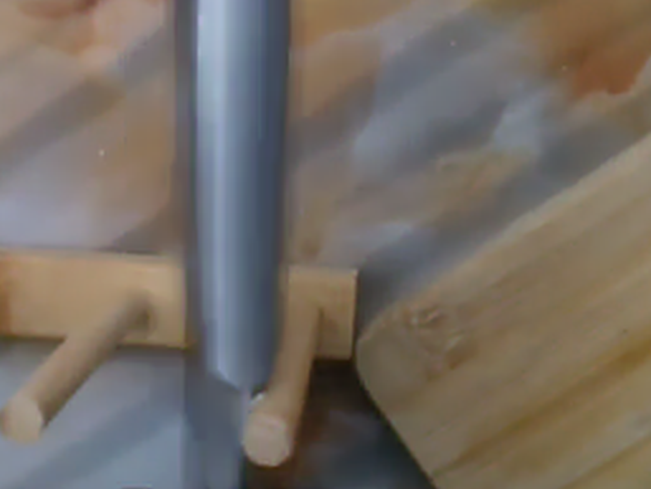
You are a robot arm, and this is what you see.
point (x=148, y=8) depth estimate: 289 millimetres
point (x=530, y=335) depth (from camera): 280 millimetres
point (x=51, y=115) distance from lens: 295 millimetres
